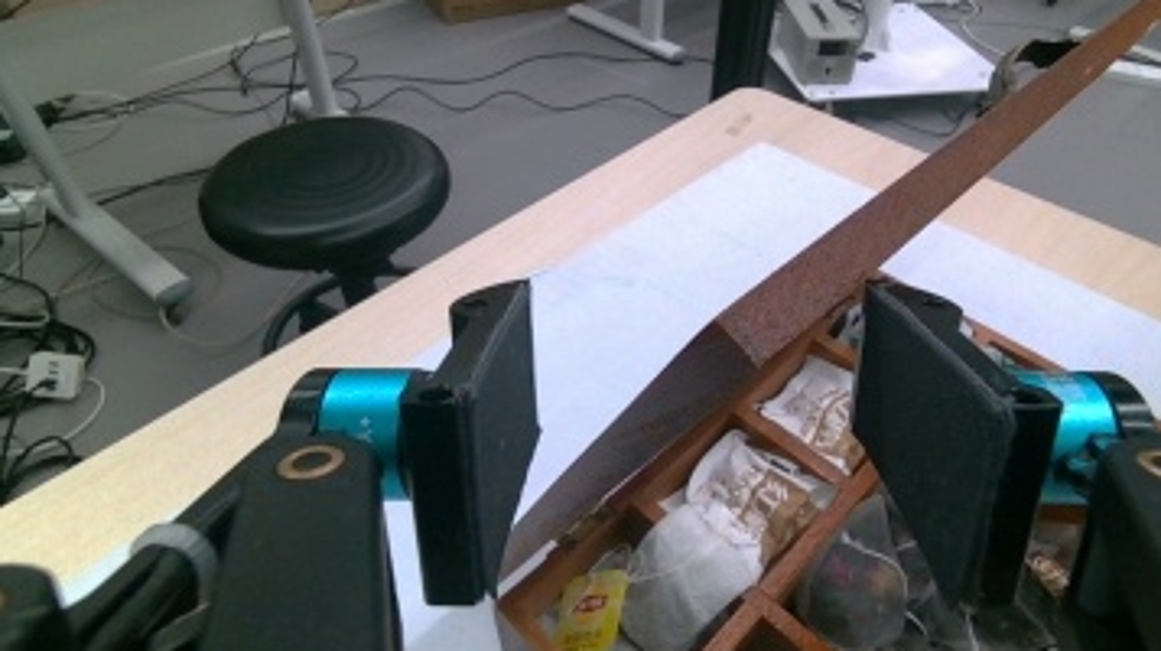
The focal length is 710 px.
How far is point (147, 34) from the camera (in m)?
1.413
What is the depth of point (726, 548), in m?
0.254
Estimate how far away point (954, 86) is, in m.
1.938
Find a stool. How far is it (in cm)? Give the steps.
Location: (326, 190)
Edge pixels: (240, 256), (433, 148)
Size in pixels = √((433 − 240)² + (256 − 148)²) = 221 px
Physical size ≈ 28.3 cm
Distance = focal length × physical size / size in pixels = 710 × 28.3 / 221 = 90.9 cm
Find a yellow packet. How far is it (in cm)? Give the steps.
Location: (593, 597)
Edge pixels: (559, 608), (618, 616)
Size in pixels = √((618 − 559)² + (616 − 608)²) = 60 px
Physical size ≈ 2.2 cm
Distance = focal length × physical size / size in pixels = 710 × 2.2 / 60 = 26.0 cm
